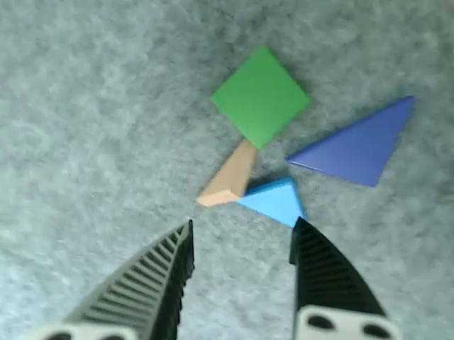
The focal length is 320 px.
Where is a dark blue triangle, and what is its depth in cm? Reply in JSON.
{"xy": [355, 154], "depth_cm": 16.6}
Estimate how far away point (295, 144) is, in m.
0.175
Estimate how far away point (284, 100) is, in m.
0.159
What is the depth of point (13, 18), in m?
0.163
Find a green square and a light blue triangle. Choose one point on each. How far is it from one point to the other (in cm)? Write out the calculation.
Green square: at (260, 97), depth ≈ 15.9 cm
Light blue triangle: at (274, 198), depth ≈ 17.8 cm
Difference in the image plane ≈ 5.3 cm
Depth difference = 17.8 − 15.9 = 1.9 cm
Total distance = √(difference in the image plane² + depth difference²) = √(5.3² + 1.9²) = 5.6 cm
